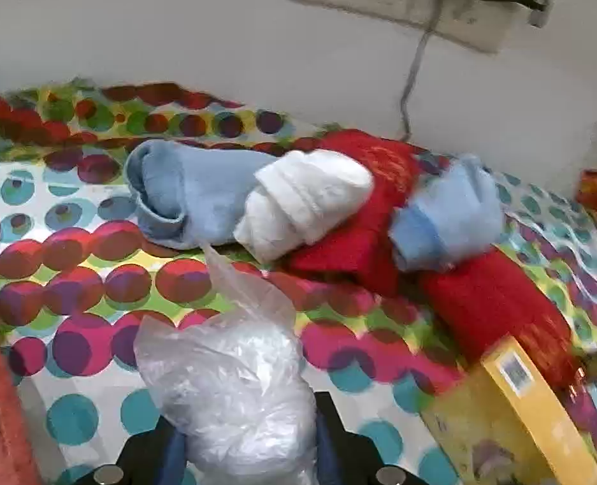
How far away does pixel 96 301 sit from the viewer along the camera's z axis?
17.7cm

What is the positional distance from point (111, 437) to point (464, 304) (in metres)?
0.180

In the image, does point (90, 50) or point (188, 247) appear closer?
point (188, 247)

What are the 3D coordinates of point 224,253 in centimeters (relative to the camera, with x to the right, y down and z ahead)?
(-4.1, 0.6, 21.7)

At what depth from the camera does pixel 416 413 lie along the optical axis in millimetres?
172

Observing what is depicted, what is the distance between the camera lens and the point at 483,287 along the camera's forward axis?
19.1cm

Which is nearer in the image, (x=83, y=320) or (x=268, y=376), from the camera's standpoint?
(x=268, y=376)

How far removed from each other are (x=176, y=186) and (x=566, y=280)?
29.9cm

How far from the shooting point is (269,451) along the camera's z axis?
89 millimetres

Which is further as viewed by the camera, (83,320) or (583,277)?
(583,277)

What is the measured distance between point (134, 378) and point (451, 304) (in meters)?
0.161

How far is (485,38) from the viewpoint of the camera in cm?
26.0

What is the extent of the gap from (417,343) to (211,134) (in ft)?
0.713

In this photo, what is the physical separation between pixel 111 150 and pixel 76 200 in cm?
5.4

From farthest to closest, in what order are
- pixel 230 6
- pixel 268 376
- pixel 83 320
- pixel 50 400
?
pixel 230 6 → pixel 83 320 → pixel 50 400 → pixel 268 376

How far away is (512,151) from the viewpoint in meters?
0.343

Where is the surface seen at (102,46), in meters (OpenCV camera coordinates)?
(-0.142, -0.155, 0.244)

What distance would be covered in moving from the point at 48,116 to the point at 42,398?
237 mm

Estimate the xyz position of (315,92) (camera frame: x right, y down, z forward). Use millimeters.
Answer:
(16, -121, 298)

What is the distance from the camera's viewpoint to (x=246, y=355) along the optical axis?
10.5 cm

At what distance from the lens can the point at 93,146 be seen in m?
0.257

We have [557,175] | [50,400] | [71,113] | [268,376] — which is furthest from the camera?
[557,175]

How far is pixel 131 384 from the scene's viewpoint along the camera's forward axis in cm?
15.3
